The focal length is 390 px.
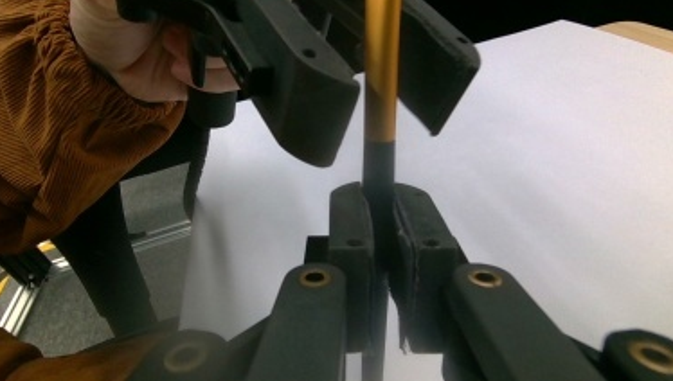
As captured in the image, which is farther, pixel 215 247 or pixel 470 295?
pixel 215 247

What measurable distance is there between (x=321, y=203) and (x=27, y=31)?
22.0 cm

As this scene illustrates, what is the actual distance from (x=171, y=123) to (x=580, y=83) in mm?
382

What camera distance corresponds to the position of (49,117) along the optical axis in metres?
0.248

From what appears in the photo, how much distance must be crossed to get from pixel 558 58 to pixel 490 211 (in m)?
0.273

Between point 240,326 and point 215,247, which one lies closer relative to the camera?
point 240,326

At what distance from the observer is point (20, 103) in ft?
0.830

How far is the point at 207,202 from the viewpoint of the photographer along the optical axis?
0.344m

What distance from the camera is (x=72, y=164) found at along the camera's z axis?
264 mm

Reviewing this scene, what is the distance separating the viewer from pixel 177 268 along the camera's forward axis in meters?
1.217

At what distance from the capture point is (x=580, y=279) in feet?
0.720

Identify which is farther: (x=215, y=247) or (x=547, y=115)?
(x=547, y=115)

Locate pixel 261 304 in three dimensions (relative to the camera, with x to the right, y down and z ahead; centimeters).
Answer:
(-4.7, 7.2, 24.7)

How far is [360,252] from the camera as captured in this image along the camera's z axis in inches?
2.68

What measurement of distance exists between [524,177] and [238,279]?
0.734 feet

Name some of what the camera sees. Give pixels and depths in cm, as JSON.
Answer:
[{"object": "black handle", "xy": [376, 169], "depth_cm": 8.2}, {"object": "gold ferrule", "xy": [380, 58], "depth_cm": 7.4}]

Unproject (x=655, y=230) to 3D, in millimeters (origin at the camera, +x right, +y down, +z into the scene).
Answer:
(196, 25, 235)

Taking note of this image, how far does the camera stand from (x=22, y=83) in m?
0.249
